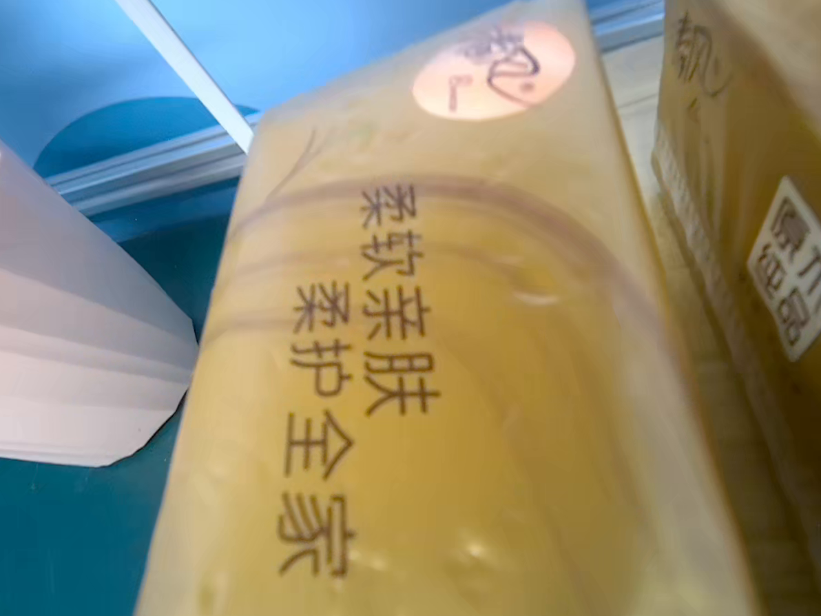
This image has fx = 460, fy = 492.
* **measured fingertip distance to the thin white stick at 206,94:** 21.5 centimetres
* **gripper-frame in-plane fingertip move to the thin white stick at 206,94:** left 11.4 centimetres, up 8.9 centimetres
